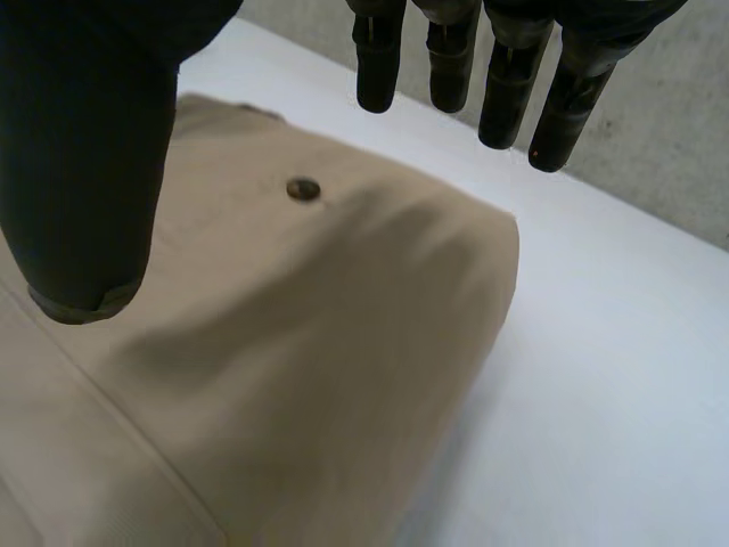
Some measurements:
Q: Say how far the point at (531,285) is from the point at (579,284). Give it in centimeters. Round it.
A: 5
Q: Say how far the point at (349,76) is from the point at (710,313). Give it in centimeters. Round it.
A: 56
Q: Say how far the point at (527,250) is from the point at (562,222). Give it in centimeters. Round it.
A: 10
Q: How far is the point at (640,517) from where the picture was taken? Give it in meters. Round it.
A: 0.22
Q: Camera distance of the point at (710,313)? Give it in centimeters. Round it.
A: 39
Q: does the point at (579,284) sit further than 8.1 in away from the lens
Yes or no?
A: yes
